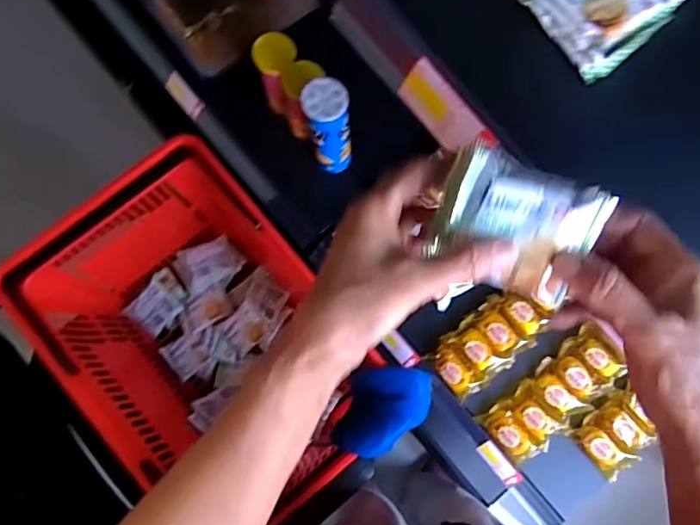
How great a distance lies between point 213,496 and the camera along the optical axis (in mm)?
280

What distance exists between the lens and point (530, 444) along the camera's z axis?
86.8 cm

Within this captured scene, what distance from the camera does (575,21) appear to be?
16.02 inches

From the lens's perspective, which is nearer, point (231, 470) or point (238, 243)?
point (231, 470)

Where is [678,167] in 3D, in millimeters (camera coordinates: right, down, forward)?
(367, -105, 572)

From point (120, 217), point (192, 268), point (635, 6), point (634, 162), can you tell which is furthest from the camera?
point (192, 268)

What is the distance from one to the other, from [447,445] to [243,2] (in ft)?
3.334

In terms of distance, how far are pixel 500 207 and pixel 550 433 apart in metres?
0.714

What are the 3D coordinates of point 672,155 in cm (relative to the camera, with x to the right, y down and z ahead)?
(35.5, -11.7, 56.6)

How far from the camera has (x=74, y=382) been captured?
0.694 m

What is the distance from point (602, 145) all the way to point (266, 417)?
1.694 ft

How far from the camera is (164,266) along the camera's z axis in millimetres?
926

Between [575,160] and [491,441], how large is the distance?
20.74 inches

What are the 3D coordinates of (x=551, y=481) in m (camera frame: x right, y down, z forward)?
(0.369, 0.402, 0.913)

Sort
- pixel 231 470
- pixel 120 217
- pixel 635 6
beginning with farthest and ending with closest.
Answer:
pixel 120 217, pixel 635 6, pixel 231 470

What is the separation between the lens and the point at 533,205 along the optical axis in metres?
0.295

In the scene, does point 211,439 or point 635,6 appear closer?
point 211,439

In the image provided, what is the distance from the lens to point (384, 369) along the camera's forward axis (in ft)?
2.243

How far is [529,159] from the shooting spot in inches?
25.21

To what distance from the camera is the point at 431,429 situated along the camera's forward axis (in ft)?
4.098

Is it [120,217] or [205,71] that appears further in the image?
[205,71]

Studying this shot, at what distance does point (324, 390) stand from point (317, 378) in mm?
11

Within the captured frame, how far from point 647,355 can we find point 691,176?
1.319 feet
